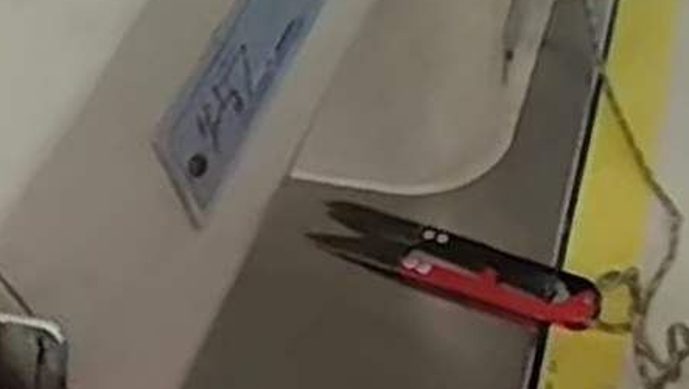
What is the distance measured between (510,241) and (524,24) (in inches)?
3.65

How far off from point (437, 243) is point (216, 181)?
0.750 feet

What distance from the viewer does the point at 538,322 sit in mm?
413

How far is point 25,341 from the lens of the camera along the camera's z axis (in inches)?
6.26

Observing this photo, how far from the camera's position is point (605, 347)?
15.68 inches

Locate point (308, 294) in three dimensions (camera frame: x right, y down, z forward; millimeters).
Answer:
(-15, 44, 534)

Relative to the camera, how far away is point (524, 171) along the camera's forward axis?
51.6 centimetres

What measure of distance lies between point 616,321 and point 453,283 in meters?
0.06

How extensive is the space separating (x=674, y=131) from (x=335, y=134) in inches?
5.09

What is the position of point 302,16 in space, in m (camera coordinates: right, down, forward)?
(-0.008, -0.034, 0.239)

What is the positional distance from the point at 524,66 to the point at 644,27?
0.05 meters

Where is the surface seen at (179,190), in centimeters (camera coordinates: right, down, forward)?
(-2.7, -0.1, 20.5)

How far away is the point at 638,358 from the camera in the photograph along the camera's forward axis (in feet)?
1.29

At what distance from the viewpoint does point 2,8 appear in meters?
0.19

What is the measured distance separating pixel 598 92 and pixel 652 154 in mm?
40

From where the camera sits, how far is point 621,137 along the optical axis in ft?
1.53

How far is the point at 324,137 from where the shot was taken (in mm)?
439

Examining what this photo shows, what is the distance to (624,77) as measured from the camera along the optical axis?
0.48 metres
